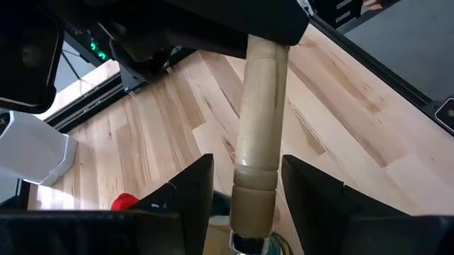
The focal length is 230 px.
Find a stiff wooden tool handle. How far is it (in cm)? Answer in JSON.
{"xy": [267, 57], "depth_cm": 8.5}
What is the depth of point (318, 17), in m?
0.469
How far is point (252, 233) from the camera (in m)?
0.081
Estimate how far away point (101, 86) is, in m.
0.589
